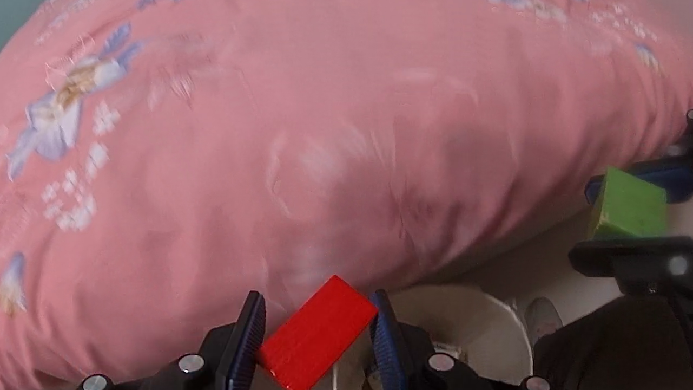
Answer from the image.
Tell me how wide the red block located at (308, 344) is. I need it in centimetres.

2.0 centimetres.

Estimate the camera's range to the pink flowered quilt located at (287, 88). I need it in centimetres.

18.6 centimetres.

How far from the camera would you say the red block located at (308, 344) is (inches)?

3.8 inches.

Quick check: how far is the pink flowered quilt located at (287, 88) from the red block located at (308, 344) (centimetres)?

14.7 centimetres.

